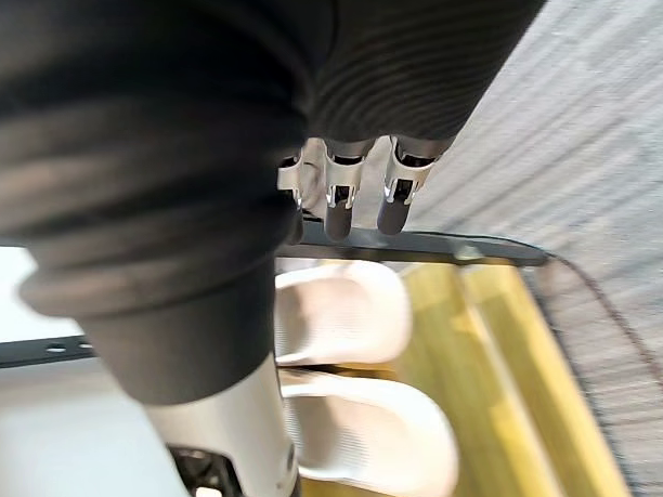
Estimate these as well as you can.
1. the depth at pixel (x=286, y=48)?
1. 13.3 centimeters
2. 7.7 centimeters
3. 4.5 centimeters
3. 4.5 centimeters
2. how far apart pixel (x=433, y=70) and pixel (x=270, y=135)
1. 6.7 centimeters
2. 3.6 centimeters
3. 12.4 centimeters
2. 3.6 centimeters
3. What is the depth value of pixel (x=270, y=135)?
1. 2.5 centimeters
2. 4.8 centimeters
2. 4.8 centimeters
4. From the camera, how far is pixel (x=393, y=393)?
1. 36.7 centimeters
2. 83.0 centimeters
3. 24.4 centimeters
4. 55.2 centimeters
3. 24.4 centimeters
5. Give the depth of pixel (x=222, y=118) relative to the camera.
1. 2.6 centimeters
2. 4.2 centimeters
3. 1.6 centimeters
2. 4.2 centimeters
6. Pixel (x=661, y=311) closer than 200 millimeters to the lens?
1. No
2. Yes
1. No
